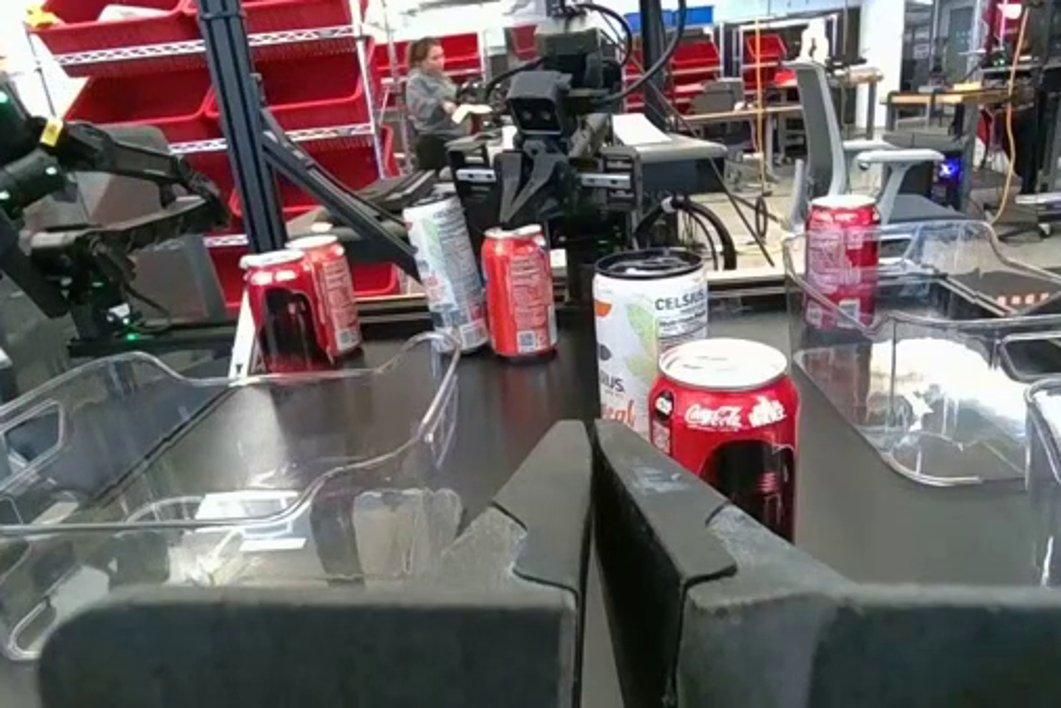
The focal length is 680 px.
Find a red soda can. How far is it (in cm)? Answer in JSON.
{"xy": [323, 248], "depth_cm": 69.0}
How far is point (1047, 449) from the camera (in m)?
0.299
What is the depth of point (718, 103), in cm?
385.2
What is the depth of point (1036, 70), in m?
3.496
